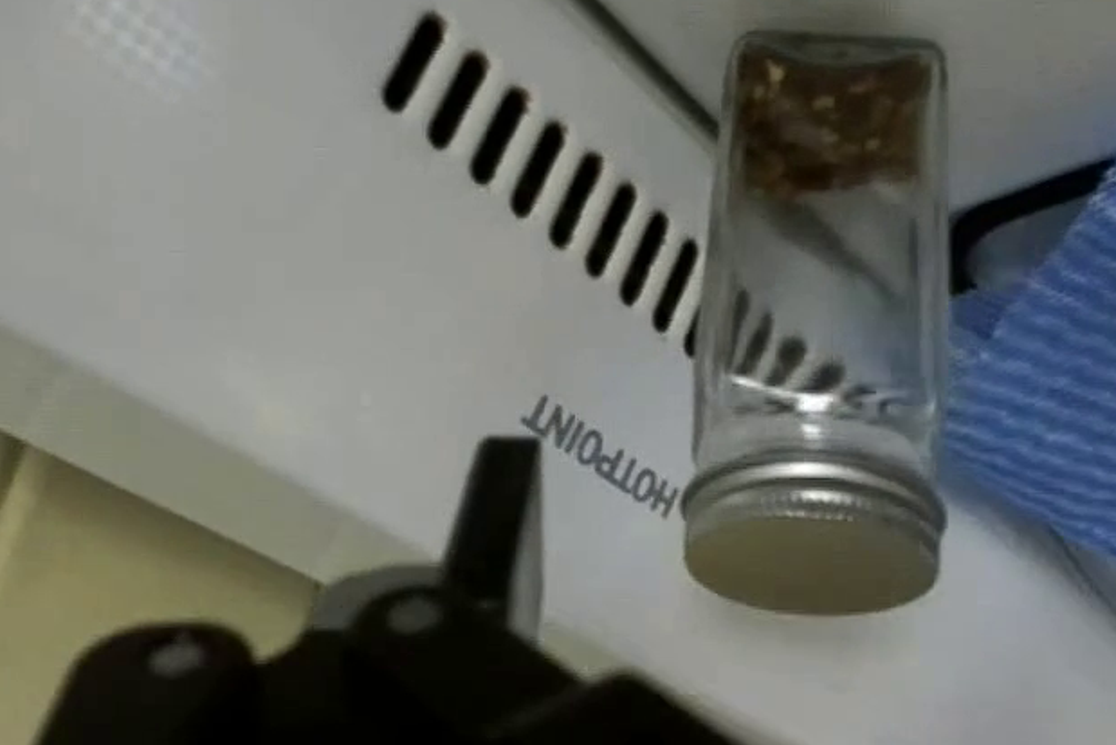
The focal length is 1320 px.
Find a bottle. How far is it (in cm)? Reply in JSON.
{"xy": [812, 507], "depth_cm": 20.2}
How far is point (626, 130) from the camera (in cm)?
26.3
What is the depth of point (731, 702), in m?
0.280
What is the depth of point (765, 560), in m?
0.209
